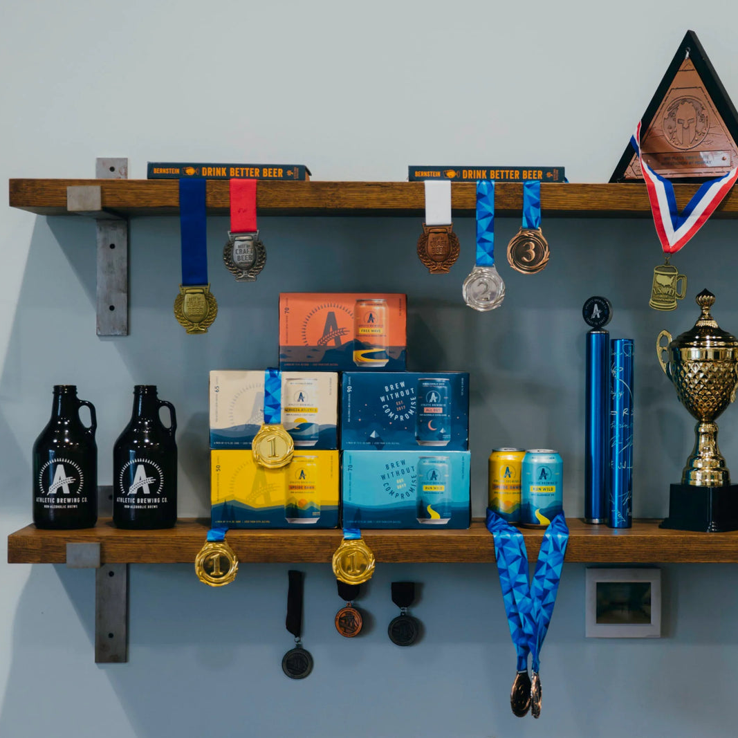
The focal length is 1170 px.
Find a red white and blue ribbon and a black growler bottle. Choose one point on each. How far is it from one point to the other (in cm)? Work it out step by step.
Red white and blue ribbon: pixel (697, 205), depth ≈ 181.9 cm
Black growler bottle: pixel (66, 466), depth ≈ 184.7 cm
Gap across the image ≈ 107.2 cm
Depth gap = 184.7 − 181.9 = 2.8 cm
Distance = √(gap across the image² + depth gap²) = √(107.2² + 2.8²) = 107.2 cm
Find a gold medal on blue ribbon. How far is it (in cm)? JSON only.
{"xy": [194, 260], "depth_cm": 181.1}
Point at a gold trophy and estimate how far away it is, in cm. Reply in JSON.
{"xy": [706, 400], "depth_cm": 189.3}
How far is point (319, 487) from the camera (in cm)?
184.8
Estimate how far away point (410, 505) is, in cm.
184.3
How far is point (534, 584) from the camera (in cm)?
181.4
